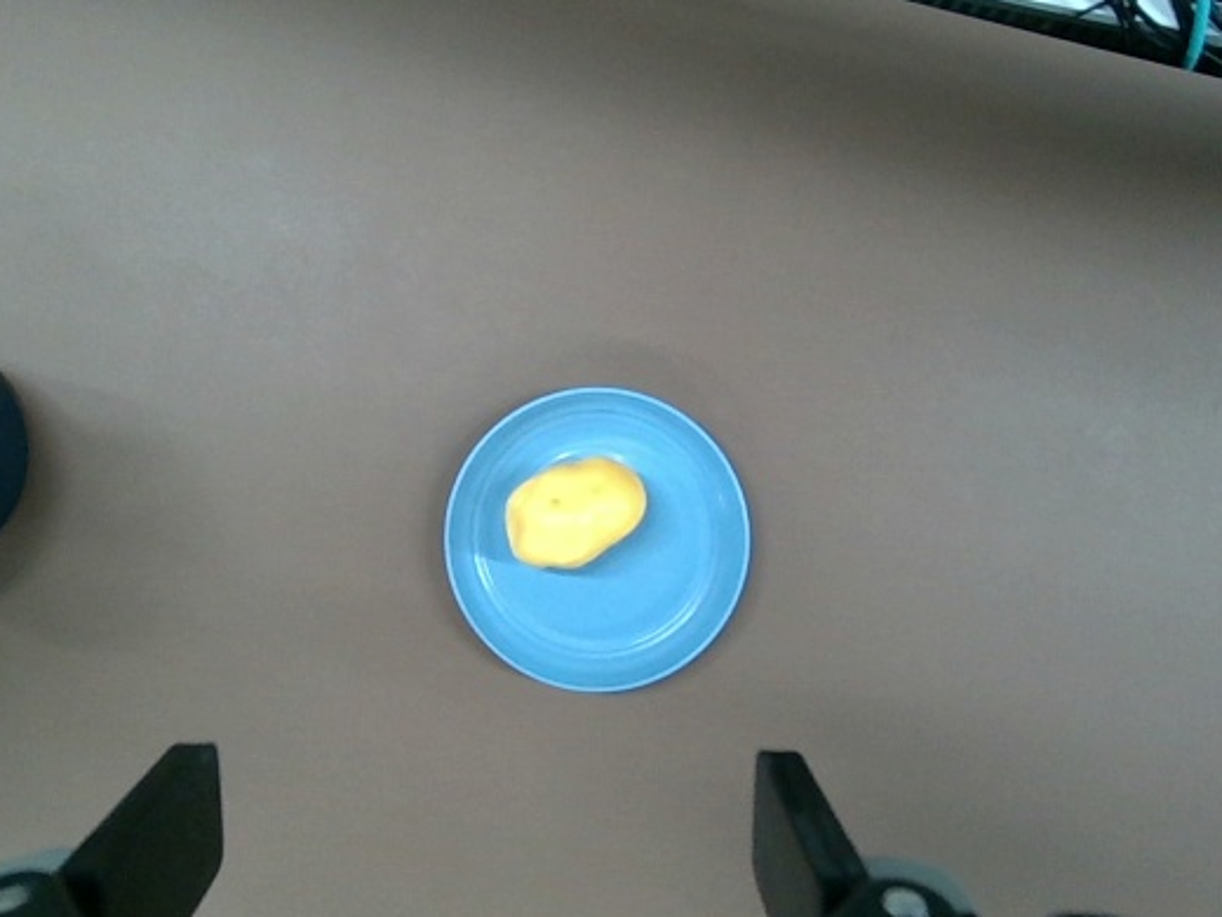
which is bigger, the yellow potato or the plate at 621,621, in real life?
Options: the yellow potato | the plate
the plate

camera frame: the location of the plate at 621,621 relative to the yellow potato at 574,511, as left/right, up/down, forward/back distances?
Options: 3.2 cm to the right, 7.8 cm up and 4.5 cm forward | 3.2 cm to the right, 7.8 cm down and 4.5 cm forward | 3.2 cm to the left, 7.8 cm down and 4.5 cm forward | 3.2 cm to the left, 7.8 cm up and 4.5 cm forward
3.2 cm to the right, 7.8 cm down and 4.5 cm forward

